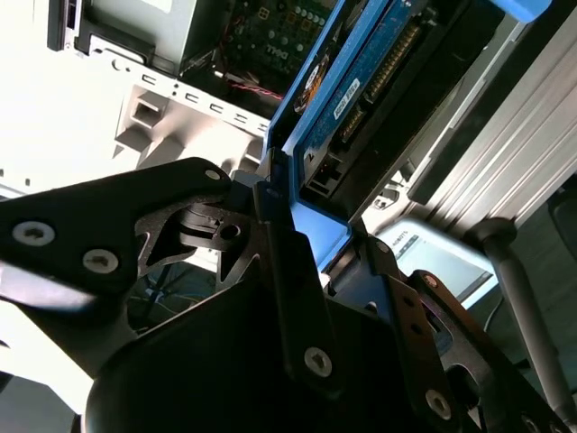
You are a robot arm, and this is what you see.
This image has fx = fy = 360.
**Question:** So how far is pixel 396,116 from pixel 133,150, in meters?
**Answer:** Roughly 0.429 m

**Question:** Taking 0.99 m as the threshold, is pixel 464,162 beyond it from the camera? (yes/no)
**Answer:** No

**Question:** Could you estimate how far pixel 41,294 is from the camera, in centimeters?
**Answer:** Roughly 6.2 cm

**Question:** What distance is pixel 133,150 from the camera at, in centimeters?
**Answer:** Roughly 47.2 cm

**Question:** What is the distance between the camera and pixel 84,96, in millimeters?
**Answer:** Roughly 481 mm

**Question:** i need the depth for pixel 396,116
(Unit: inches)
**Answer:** Roughly 4.7 in

